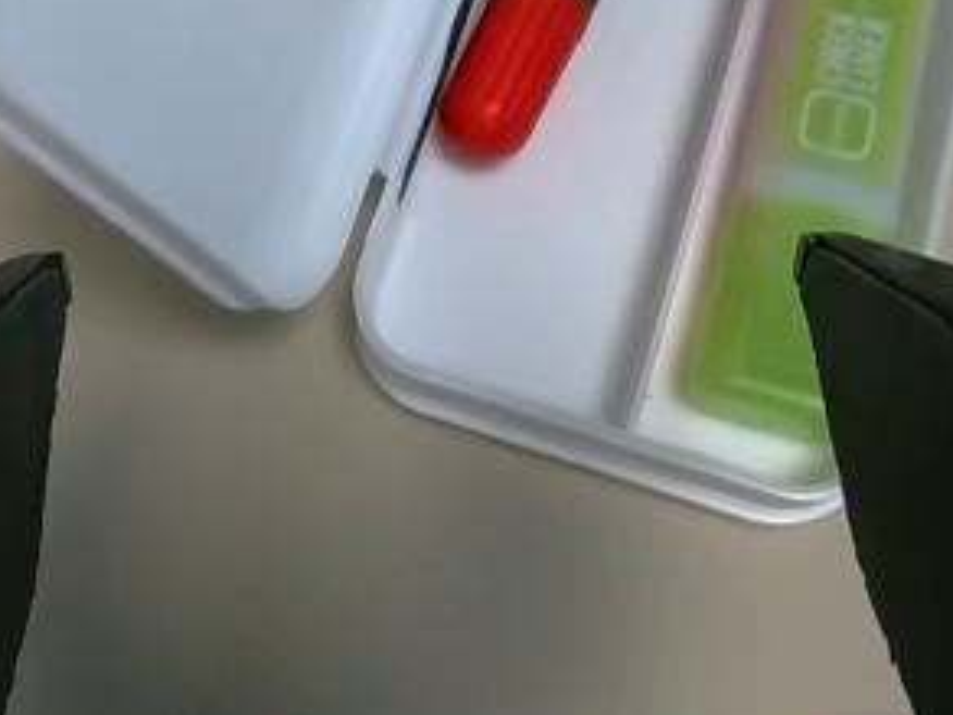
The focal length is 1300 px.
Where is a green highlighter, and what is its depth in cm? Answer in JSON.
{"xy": [830, 142], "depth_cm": 21.1}
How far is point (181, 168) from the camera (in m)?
0.18
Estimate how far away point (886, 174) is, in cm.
21.0
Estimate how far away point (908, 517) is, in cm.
10.1
